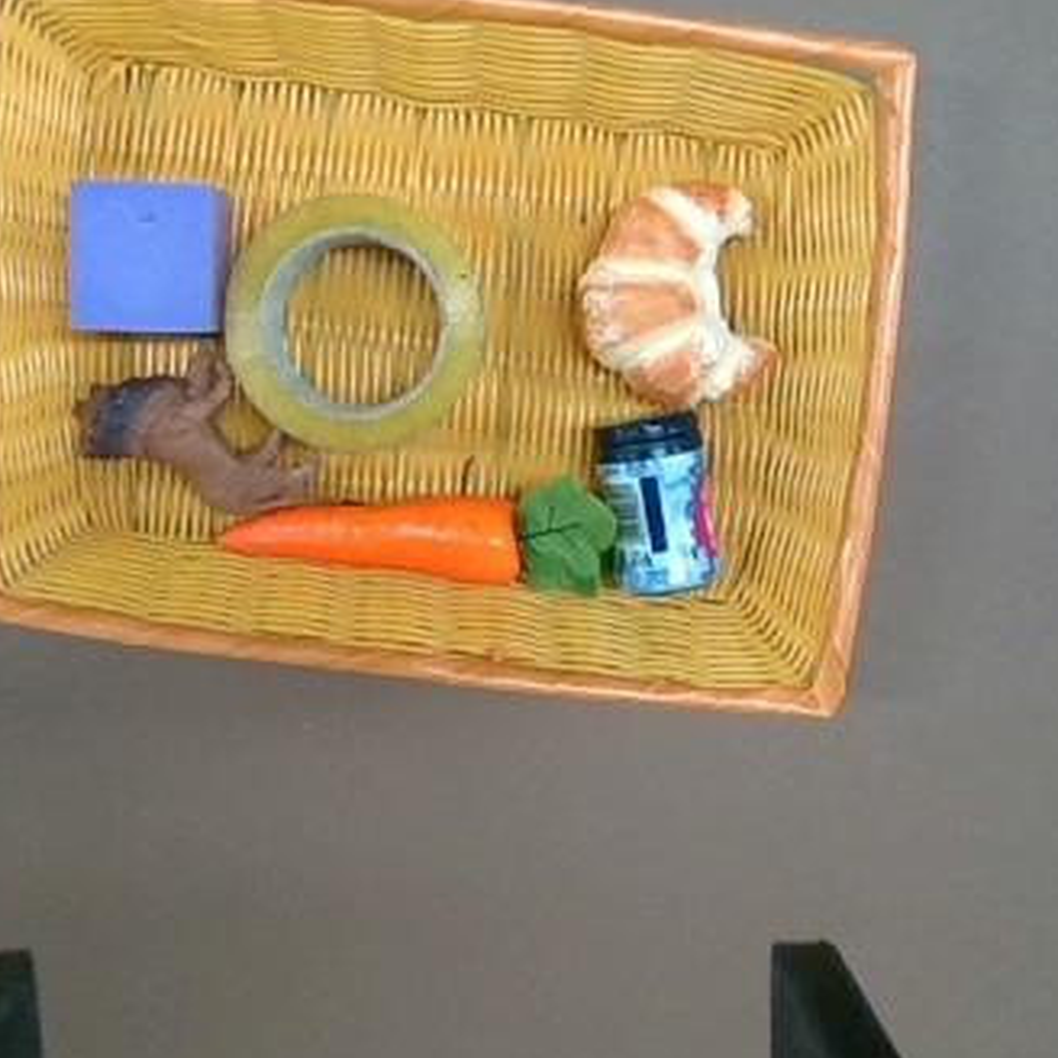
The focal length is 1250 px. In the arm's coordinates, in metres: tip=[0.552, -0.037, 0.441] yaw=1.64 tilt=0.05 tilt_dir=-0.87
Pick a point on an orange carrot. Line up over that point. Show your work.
Orange carrot: pixel (437, 537)
Spot straight below the gripper: (494, 514)
Offset right in the image ~ -0.026 m
Offset up in the image ~ -0.010 m
Image right, in the arm's axes = (cos(yaw), sin(yaw)) = (cos(1.64), sin(1.64)) = (-0.069, 0.998)
Image up, in the arm's axes = (-sin(yaw), cos(yaw)) = (-0.998, -0.069)
Move = offset right * image right + offset up * image up = -0.026 * (-0.069, 0.998) + (-0.010) * (-0.998, -0.069) = (0.012, -0.025) m
Goal = tip + move = (0.552, -0.037) + (0.012, -0.025) = (0.564, -0.062) m
Distance to move = sqrt(0.012**2 + (-0.025)**2) = 0.028 m
Lined up before the move (within 0.02 m)? 0.028 >= 0.02, so no
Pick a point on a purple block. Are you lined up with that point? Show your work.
Purple block: pixel (149, 246)
Spot straight below the gripper: (494, 514)
Offset right in the image ~ -0.141 m
Offset up in the image ~ 0.118 m
Image right, in the arm's axes = (cos(yaw), sin(yaw)) = (cos(1.64), sin(1.64)) = (-0.069, 0.998)
Image up, in the arm's axes = (-sin(yaw), cos(yaw)) = (-0.998, -0.069)
Move = offset right * image right + offset up * image up = -0.141 * (-0.069, 0.998) + 0.118 * (-0.998, -0.069) = (-0.108, -0.149) m
Goal = tip + move = (0.552, -0.037) + (-0.108, -0.149) = (0.444, -0.186) m
Distance to move = sqrt((-0.108)**2 + (-0.149)**2) = 0.184 m
Lined up (within 0.02 m)? 0.184 >= 0.02, so no
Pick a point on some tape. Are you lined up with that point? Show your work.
Tape: pixel (314, 230)
Spot straight below the gripper: (494, 514)
Offset right in the image ~ -0.076 m
Offset up in the image ~ 0.125 m
Image right, in the arm's axes = (cos(yaw), sin(yaw)) = (cos(1.64), sin(1.64)) = (-0.069, 0.998)
Image up, in the arm's axes = (-sin(yaw), cos(yaw)) = (-0.998, -0.069)
Move = offset right * image right + offset up * image up = -0.076 * (-0.069, 0.998) + 0.125 * (-0.998, -0.069) = (-0.120, -0.084) m
Goal = tip + move = (0.552, -0.037) + (-0.120, -0.084) = (0.432, -0.121) m
Distance to move = sqrt((-0.120)**2 + (-0.084)**2) = 0.146 m
Lined up (within 0.02 m)? 0.146 >= 0.02, so no
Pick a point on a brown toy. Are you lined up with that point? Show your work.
Brown toy: pixel (143, 417)
Spot straight below the gripper: (494, 514)
Offset right in the image ~ -0.157 m
Offset up in the image ~ 0.045 m
Image right, in the arm's axes = (cos(yaw), sin(yaw)) = (cos(1.64), sin(1.64)) = (-0.069, 0.998)
Image up, in the arm's axes = (-sin(yaw), cos(yaw)) = (-0.998, -0.069)
Move = offset right * image right + offset up * image up = -0.157 * (-0.069, 0.998) + 0.045 * (-0.998, -0.069) = (-0.034, -0.160) m
Goal = tip + move = (0.552, -0.037) + (-0.034, -0.160) = (0.518, -0.197) m
Distance to move = sqrt((-0.034)**2 + (-0.160)**2) = 0.164 m
Lined up (within 0.02 m)? 0.164 >= 0.02, so no
